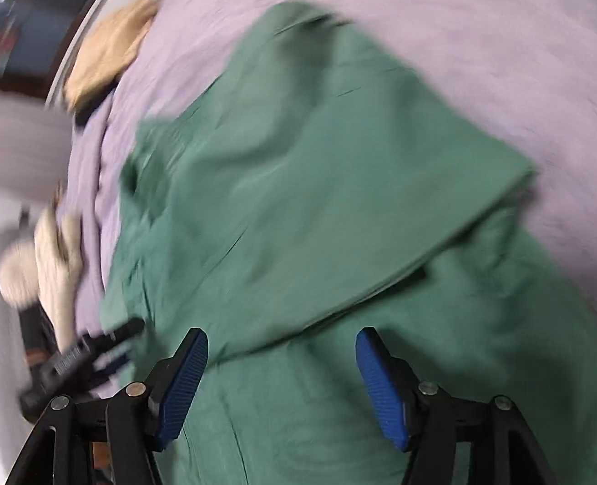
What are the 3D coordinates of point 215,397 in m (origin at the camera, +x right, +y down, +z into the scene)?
(-0.064, 0.122, 0.189)

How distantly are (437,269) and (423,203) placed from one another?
2.9 centimetres

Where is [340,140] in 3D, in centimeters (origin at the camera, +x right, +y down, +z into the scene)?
(2.3, -5.5, 14.2)

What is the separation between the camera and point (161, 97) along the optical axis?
0.321 metres

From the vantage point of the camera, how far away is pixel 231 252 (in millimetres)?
186

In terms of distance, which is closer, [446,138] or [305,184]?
[446,138]

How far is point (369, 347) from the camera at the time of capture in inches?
3.96

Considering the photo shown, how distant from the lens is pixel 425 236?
0.110 meters

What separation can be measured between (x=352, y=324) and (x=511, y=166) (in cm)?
10.6

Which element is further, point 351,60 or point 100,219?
point 100,219

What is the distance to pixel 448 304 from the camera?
0.348ft

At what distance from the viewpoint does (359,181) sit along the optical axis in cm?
13.5

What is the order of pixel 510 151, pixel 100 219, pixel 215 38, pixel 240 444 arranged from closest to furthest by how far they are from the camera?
pixel 510 151 → pixel 240 444 → pixel 215 38 → pixel 100 219

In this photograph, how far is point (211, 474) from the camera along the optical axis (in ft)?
0.553

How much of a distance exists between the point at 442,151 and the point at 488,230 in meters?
0.039

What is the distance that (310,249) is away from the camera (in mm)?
149

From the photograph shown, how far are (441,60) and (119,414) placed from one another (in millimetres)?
207

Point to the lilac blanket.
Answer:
(470, 42)
